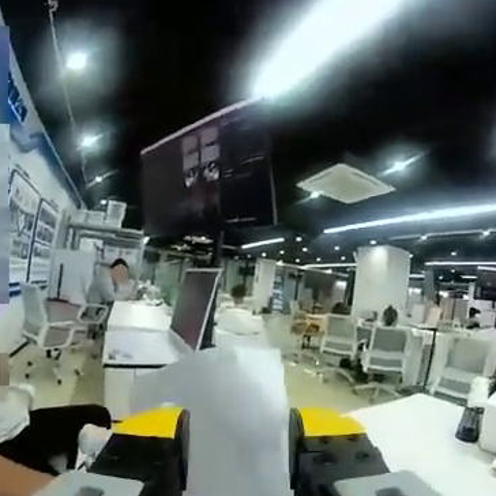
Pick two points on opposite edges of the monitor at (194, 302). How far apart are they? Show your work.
Physical size ≈ 22.9 cm
Edge pixels: (183, 340), (204, 268)
Apparent size = √((204 − 183)² + (340 − 268)²) = 75 px
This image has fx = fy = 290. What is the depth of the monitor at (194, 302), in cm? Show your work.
Distance from the camera = focal length × physical size / apparent size = 290 × 22.9 / 75 = 88.5 cm
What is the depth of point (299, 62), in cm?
143.6
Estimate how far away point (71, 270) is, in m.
3.863
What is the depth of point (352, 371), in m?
3.343
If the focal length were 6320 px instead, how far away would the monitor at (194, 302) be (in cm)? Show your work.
Distance from the camera = focal length × physical size / apparent size = 6320 × 22.9 / 75 = 1929.7 cm
